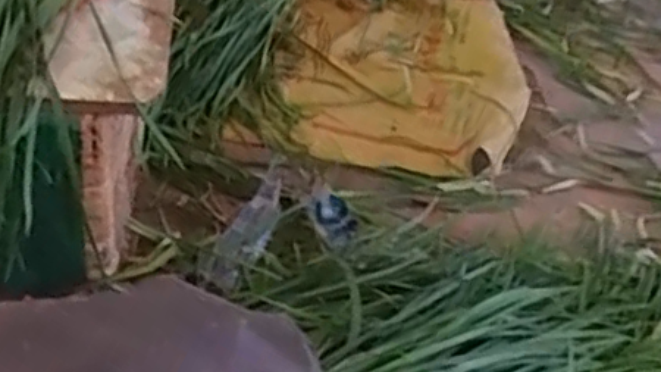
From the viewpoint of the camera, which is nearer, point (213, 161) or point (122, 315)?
point (122, 315)

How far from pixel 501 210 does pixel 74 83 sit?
671 millimetres

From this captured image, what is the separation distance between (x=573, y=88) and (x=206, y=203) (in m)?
0.76

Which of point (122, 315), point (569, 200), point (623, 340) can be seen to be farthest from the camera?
point (569, 200)

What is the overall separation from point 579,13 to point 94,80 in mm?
1232

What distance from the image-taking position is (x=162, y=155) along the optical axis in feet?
4.05

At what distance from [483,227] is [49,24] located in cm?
64.2

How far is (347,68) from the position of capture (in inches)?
58.49

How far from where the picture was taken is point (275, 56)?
1475mm

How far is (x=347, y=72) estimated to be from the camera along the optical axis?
148.2cm

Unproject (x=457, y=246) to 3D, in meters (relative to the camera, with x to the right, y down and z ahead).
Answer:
(0.169, 0.080, 1.158)

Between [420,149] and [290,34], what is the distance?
33.2 cm

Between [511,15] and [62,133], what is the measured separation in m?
1.08

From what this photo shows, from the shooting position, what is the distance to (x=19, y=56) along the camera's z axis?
0.89 metres

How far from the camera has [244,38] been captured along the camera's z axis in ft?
4.74

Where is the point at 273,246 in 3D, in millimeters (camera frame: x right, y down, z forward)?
(-74, 78, 1118)

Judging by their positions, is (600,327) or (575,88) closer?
(600,327)

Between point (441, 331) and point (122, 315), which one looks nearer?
point (122, 315)

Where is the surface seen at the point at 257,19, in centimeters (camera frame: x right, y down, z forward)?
(-12.6, -28.8, 150.1)

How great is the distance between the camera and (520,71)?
1.58 metres

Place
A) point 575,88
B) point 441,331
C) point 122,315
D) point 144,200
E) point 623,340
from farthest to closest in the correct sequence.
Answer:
point 575,88
point 144,200
point 623,340
point 441,331
point 122,315

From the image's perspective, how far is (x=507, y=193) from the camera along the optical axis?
1.31 metres

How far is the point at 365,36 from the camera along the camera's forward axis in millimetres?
1578
